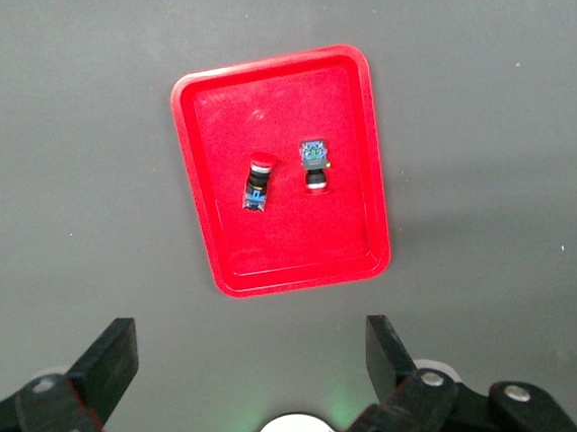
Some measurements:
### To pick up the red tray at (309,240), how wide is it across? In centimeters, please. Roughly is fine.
26 centimeters

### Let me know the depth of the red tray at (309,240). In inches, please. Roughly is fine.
24 inches

